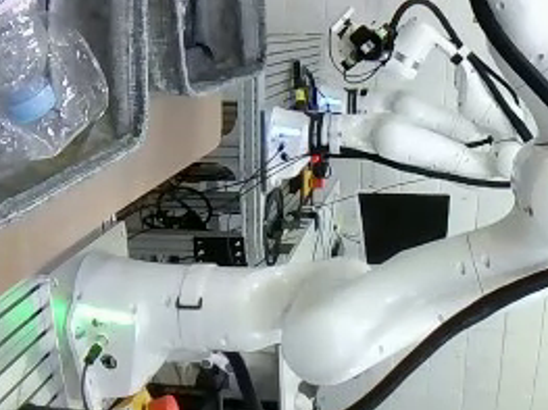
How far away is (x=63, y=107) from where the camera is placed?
0.583m

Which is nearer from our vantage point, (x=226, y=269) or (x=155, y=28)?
(x=155, y=28)

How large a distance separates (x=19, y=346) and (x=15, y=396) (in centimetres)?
5.9

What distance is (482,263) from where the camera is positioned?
2.735 ft

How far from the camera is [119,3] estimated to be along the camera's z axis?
618 mm

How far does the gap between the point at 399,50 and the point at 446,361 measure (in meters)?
2.354

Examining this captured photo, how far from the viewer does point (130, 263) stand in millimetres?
1018

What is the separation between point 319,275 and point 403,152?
1205 millimetres

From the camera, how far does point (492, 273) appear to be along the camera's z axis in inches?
32.73

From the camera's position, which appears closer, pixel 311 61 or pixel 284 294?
pixel 284 294

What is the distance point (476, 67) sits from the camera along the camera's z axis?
2.026 m

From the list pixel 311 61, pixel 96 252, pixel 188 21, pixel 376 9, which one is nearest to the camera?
pixel 188 21

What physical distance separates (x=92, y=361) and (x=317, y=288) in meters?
0.318

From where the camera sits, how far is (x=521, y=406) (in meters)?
3.735

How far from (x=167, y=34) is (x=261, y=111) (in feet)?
4.074

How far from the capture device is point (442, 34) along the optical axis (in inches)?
75.23

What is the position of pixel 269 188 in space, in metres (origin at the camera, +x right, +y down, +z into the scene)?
(-0.012, -0.045, 2.032)

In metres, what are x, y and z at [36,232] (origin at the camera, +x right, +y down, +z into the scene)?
(-0.202, 0.019, 0.622)

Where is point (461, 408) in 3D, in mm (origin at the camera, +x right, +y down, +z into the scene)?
(987, 1082, 3818)

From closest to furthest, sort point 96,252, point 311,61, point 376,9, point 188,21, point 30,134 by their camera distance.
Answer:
1. point 30,134
2. point 188,21
3. point 96,252
4. point 311,61
5. point 376,9

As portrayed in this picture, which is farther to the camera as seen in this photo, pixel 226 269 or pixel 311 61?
pixel 311 61

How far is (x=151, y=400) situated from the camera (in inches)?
41.99

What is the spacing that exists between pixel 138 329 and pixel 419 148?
52.38 inches
